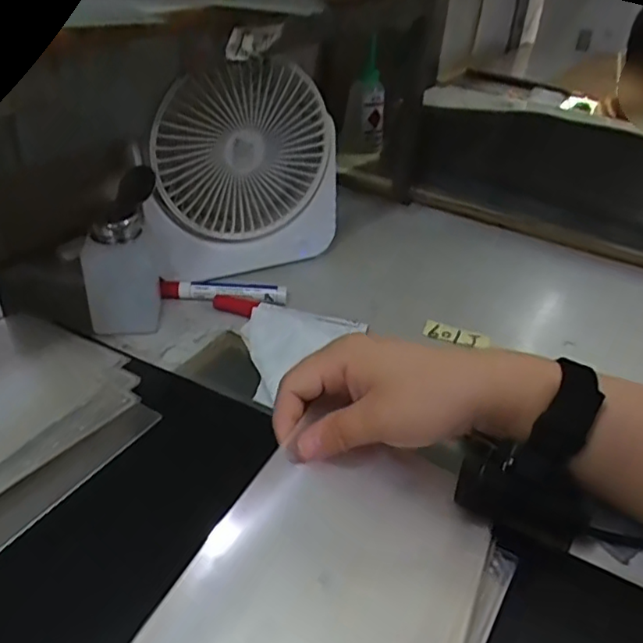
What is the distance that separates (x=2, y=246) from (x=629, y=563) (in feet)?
2.02

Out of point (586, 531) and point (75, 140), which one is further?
point (75, 140)

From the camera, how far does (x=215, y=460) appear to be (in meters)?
0.58

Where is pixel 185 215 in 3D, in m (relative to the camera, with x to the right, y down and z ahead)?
(-0.126, -0.098, 0.556)

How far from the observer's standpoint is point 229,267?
0.59 metres

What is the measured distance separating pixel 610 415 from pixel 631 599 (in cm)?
10.4

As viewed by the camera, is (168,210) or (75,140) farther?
(75,140)

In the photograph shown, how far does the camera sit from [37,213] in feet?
2.06

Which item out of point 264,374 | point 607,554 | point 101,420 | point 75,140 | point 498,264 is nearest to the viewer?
point 607,554

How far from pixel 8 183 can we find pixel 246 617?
0.51 m

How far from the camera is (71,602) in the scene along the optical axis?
559mm

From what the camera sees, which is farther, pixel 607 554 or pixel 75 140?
pixel 75 140

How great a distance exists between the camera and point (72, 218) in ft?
2.10

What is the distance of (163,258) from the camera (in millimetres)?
549

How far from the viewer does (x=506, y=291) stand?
2.269ft

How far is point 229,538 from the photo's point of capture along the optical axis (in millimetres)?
313

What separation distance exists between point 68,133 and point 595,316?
0.59 metres

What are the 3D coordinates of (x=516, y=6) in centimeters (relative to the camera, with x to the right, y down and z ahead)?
(44.3, -71.6, 137.1)

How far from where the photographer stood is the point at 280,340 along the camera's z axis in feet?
1.51

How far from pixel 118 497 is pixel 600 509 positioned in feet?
1.40

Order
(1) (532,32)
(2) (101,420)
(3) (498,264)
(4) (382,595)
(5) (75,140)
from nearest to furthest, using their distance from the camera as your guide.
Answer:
(4) (382,595)
(2) (101,420)
(5) (75,140)
(3) (498,264)
(1) (532,32)

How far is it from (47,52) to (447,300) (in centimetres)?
43.7

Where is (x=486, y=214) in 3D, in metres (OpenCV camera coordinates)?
(0.205, -0.132, 0.750)
